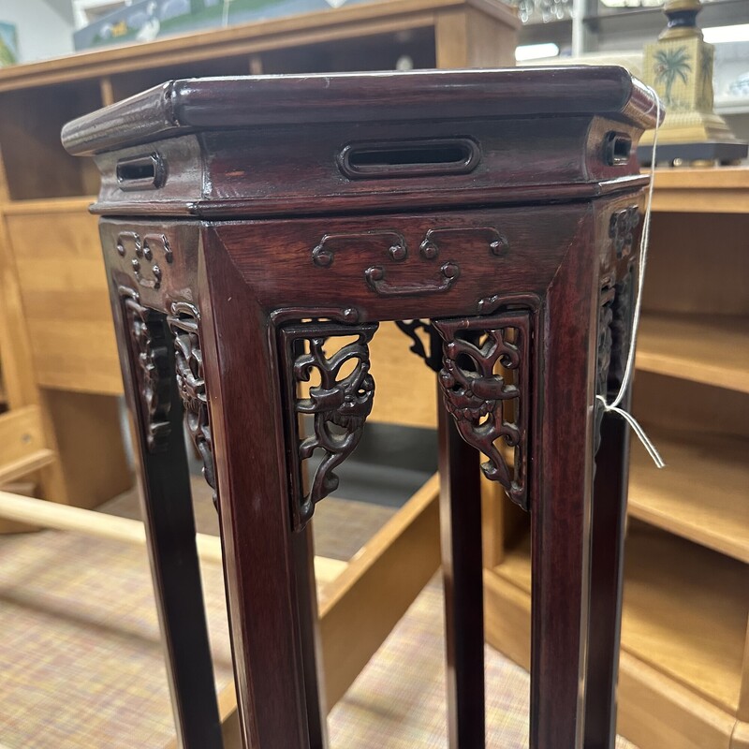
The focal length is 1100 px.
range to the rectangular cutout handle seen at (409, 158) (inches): 22
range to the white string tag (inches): 25
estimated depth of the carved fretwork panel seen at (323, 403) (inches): 21
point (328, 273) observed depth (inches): 20
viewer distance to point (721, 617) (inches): 35
